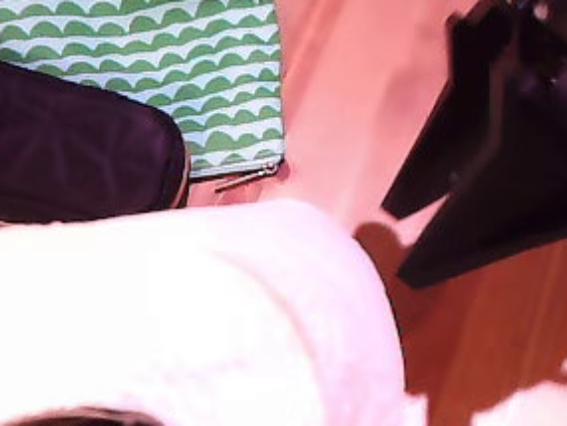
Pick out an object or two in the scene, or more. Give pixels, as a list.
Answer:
- paper towel roll [66,405]

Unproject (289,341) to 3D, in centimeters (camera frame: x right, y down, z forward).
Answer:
(0.1, 1.6, 11.1)

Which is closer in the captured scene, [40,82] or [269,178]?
[40,82]

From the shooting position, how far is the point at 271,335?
11.1cm

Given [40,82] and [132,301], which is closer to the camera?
[132,301]

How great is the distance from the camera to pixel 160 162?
19.75 inches

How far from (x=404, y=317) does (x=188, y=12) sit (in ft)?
0.765

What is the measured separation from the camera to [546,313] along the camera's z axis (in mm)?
513

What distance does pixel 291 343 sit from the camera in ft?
0.364

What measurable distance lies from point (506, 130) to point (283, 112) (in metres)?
0.317

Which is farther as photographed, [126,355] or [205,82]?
[205,82]

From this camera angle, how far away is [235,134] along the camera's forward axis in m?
0.552

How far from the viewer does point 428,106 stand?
1.890ft

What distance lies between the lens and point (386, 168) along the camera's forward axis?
0.558 meters

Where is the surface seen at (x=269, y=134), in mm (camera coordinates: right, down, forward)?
(-9, -48, 553)

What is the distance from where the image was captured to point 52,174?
1.649 ft

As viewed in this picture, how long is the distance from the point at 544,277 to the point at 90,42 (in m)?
0.309

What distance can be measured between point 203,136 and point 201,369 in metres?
0.450
